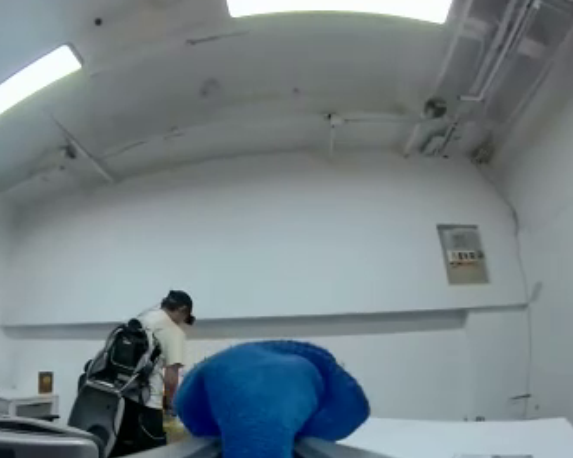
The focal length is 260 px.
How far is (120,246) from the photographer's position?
2.232 m

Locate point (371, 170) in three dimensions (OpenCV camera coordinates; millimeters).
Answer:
(775, -559, 2462)

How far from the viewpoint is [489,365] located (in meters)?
1.688

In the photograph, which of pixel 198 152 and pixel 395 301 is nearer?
pixel 395 301

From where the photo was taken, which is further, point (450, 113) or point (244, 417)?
point (450, 113)

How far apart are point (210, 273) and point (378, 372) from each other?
1551 millimetres

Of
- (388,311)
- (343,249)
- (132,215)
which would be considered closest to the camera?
(388,311)

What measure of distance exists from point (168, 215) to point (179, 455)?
8.286ft

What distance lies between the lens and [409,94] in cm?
214.6

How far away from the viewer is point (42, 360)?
69.71 inches

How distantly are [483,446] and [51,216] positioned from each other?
3.840 m

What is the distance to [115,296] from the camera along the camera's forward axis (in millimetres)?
2005

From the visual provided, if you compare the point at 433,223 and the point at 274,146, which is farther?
the point at 274,146

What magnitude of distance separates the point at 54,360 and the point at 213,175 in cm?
246.4

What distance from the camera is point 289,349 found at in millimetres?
108

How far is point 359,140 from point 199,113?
145.6 cm

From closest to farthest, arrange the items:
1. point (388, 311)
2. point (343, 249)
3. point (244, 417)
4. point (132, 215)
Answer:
point (244, 417), point (388, 311), point (343, 249), point (132, 215)

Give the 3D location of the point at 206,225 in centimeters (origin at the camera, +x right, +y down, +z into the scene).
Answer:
(-69.2, -4.8, 226.4)

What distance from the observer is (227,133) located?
2.382 m

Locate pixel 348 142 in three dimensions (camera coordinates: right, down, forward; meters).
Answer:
(0.584, -0.827, 2.534)

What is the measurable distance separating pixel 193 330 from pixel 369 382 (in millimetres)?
1472

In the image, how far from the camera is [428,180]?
2.411m

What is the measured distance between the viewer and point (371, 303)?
1905 millimetres
